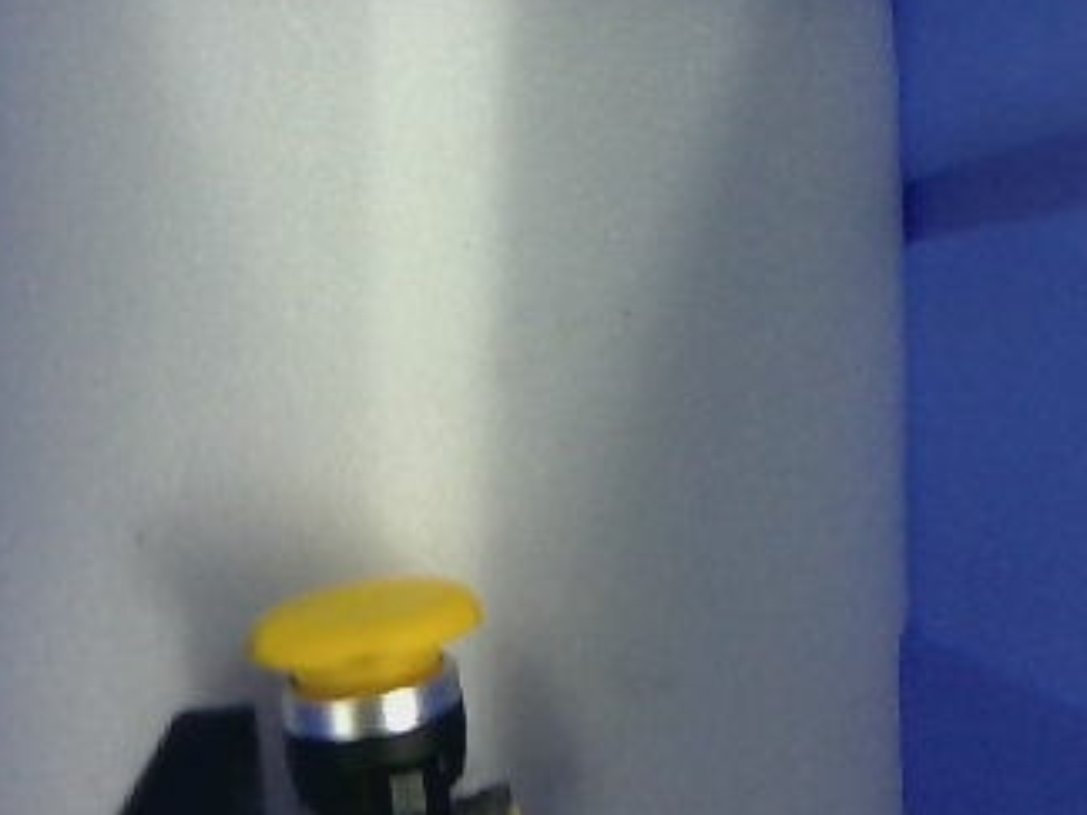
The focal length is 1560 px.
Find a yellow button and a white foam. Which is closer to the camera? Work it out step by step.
Yellow button: pixel (360, 638), depth ≈ 24.9 cm
White foam: pixel (407, 229), depth ≈ 28.8 cm
Compare the depths: 24.9 < 28.8
Closer to the camera: yellow button
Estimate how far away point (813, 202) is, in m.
0.300
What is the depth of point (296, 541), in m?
0.279
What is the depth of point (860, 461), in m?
0.296
